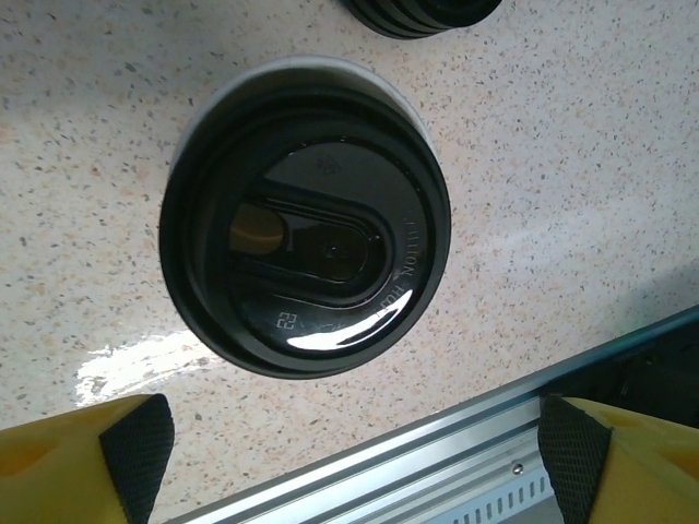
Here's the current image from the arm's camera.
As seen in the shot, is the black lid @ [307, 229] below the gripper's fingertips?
No.
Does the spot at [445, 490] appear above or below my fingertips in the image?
The spot at [445, 490] appears below the fingertips in the image.
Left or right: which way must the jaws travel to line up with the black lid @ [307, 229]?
Left, as far as I can tell.
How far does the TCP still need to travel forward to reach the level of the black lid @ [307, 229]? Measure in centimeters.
4.1 centimeters from the fingertips.
